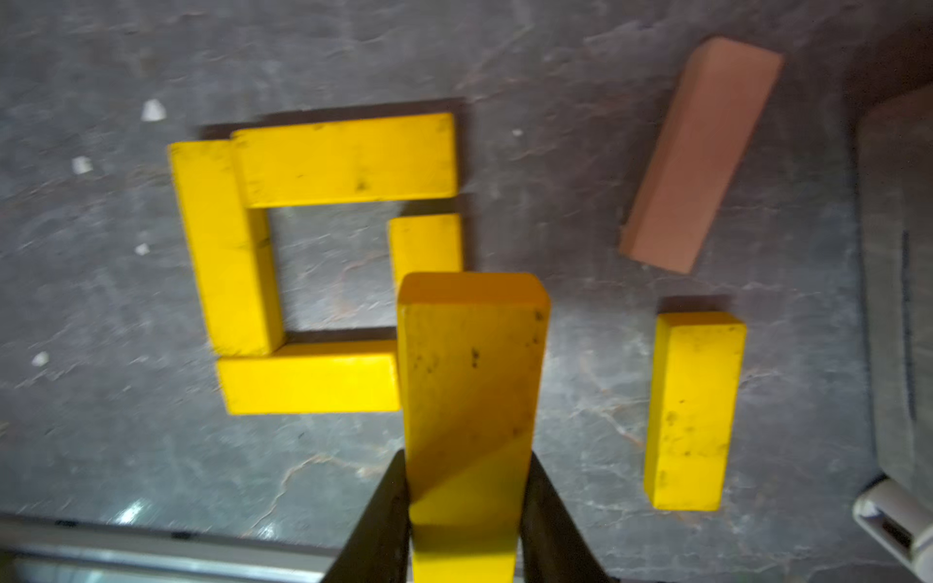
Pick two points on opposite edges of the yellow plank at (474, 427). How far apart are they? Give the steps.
Real size ≈ 3.0 cm
Endpoints: (404, 427), (534, 427)
Apparent size = 534 - 404 = 130 px
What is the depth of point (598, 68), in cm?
13.2
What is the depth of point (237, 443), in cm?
18.9
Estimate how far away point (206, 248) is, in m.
0.148
